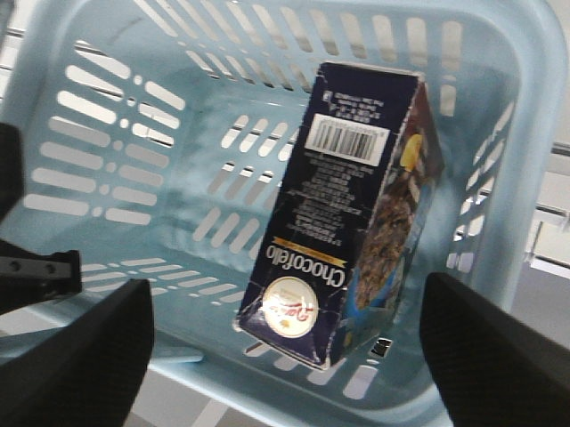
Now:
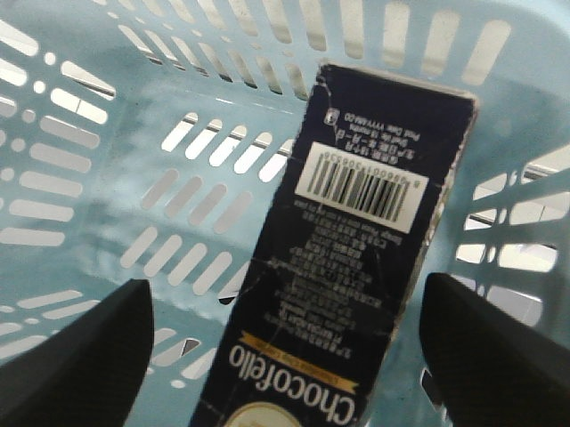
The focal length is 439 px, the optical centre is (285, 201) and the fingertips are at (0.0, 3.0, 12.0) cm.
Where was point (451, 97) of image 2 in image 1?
[403, 76]
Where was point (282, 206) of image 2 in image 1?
[297, 156]
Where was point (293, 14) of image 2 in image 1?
[309, 28]
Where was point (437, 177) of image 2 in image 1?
[395, 128]
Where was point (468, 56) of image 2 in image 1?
[440, 48]
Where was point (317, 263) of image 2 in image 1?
[319, 190]
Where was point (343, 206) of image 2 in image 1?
[336, 153]
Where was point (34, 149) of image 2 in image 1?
[128, 148]
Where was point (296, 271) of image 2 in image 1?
[306, 196]
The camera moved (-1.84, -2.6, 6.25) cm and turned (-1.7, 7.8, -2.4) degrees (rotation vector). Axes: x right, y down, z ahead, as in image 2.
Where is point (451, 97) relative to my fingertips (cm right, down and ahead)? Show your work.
Match in image 1: (403, 76)
Lens distortion: small
Corrected for the turn = (403, 76) rotated by (1.7, -7.8, 2.4) degrees = (347, 69)
Disparity in x = 347 - 451 = -104 px
Pixels from centre = 347 - 285 = 62 px
Depth = (focal length * move right - pixels from centre * move ahead) / disparity = (439 * (-1.84) - 62 * 6.25) / (-104) = (-807.76 - 387.5) / (-104) = -1195.26 / (-104) = 11.5 cm
Right of the camera = (x - centre x) * depth / focal length = (451 - 285) * 11.5 / 439 = 4.3 cm
Down from the camera = (y - centre y) * depth / focal length = (97 - 201) * 11.5 / 439 = -2.7 cm
From the fingertips = (right, down, depth) - fingertips = (4.3, -2.7, 11.5) - (0.0, 3.0, 12.0) = (4.3, -5.7, -0.5) cm
Would closing now pinch that exact spot? no
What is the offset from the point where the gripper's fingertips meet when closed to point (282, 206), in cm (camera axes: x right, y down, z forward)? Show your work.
Match in image 1: (297, 156)
Lens distortion: small
Corrected for the turn = (297, 156) rotated by (1.7, -7.8, 2.4) degrees = (239, 142)
Disparity in y = 142 - 206 = -64 px
Pixels from centre = 142 - 201 = -59 px
Depth = (focal length * move down - pixels from centre * move ahead) / disparity = (439 * (-2.6) - (-59) * 6.25) / (-64) = (-1141.4 - (-368.75)) / (-64) = -772.65 / (-64) = 12.1 cm
Right of the camera = (x - centre x) * depth / focal length = (282 - 285) * 12.1 / 439 = -0.1 cm
Down from the camera = (y - centre y) * depth / focal length = (206 - 201) * 12.1 / 439 = 0.1 cm
From the fingertips = (right, down, depth) - fingertips = (-0.1, 0.1, 12.1) - (0.0, 3.0, 12.0) = (-0.1, -2.9, 0.1) cm
Would closing now pinch that exact spot? no
